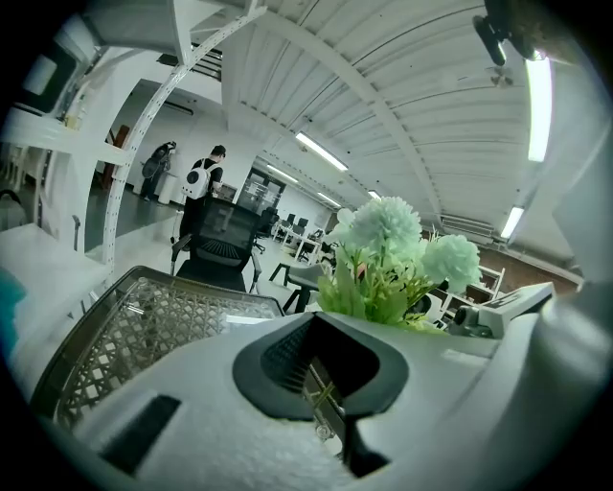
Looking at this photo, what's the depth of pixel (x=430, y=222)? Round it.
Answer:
Its depth is about 366 centimetres.
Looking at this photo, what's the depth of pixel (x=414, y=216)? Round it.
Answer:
Its depth is about 10 centimetres.
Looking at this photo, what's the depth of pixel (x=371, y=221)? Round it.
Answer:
Its depth is about 11 centimetres.
